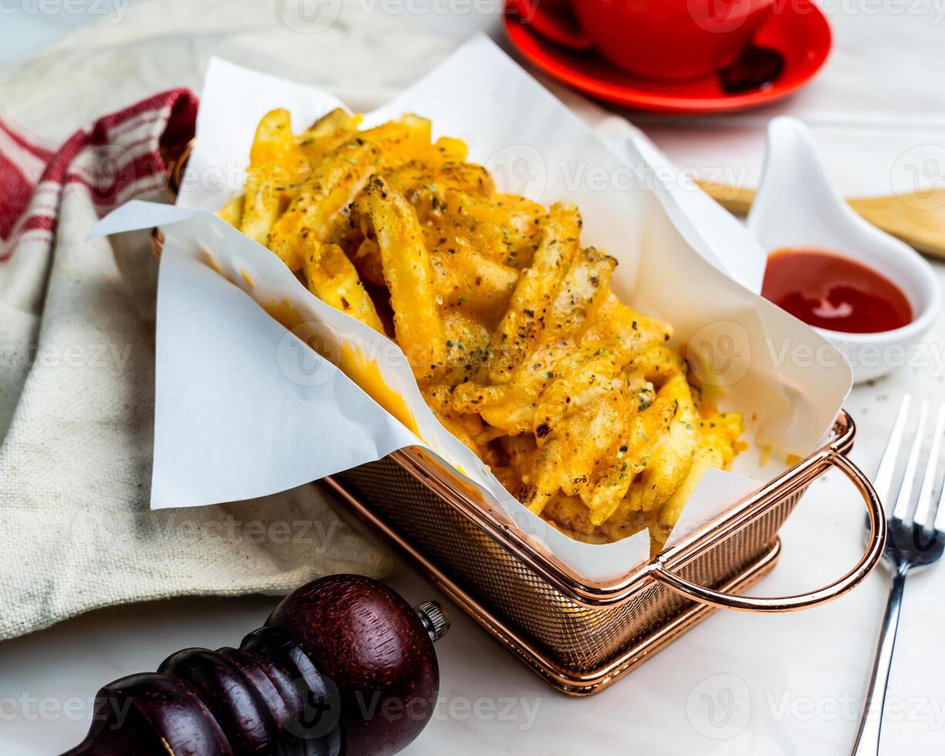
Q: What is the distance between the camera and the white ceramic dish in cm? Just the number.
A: 48.4
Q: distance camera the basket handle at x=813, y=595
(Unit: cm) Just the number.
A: 35.1
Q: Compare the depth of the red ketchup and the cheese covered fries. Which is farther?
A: red ketchup
